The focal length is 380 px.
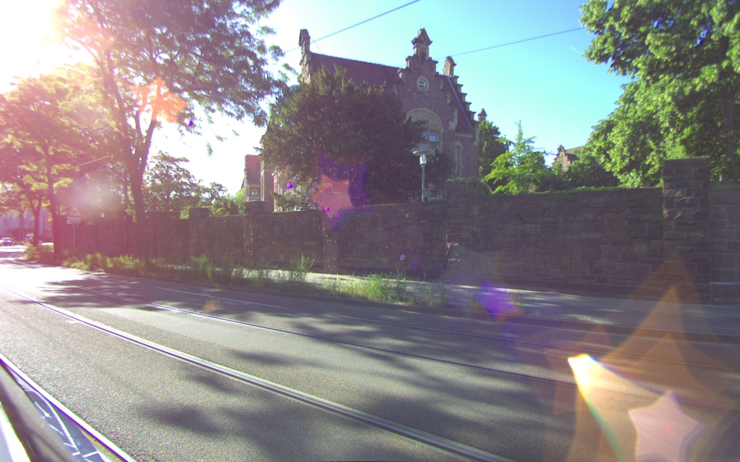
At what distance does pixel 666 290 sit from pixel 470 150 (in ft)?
104

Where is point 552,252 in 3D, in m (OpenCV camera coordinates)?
(4.42, 0.52, 9.04)

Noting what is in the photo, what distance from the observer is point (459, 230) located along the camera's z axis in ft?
34.2

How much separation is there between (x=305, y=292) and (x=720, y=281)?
8.49m

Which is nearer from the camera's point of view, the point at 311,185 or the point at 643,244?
the point at 643,244

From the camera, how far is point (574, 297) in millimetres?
8230

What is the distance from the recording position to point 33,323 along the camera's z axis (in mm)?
6823

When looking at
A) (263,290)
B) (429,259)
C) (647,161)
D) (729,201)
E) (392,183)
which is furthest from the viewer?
(392,183)

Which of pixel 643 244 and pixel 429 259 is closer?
pixel 643 244

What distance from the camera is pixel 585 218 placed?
8.65m

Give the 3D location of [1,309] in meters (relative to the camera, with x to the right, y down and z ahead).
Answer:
(-7.72, 1.66, 8.18)

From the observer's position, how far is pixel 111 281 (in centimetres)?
1419

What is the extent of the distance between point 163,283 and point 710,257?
14.7 m

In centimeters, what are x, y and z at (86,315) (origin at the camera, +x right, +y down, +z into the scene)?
(-543, 162, 752)

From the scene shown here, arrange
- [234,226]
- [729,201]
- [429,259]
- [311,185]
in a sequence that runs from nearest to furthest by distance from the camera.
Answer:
[729,201]
[429,259]
[234,226]
[311,185]

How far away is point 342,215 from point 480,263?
5033 millimetres

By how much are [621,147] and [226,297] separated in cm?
1507

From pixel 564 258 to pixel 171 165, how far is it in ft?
152

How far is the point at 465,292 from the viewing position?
9274mm

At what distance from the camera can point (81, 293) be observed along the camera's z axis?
35.6 ft

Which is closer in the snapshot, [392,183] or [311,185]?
[392,183]

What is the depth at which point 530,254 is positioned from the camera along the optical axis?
9354 millimetres

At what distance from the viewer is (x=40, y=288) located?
11.9 m
